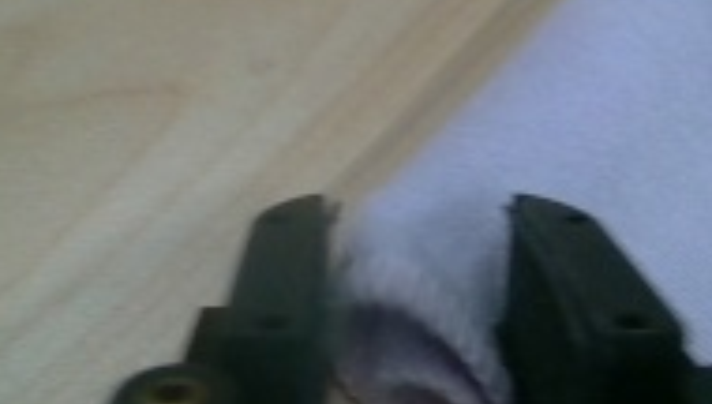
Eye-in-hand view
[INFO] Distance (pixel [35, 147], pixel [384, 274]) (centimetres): 5.5
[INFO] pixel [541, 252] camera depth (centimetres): 8.6
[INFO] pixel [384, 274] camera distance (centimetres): 9.3
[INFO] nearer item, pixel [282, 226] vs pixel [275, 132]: pixel [282, 226]
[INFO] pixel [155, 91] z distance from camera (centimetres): 12.4
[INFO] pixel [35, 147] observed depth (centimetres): 11.3
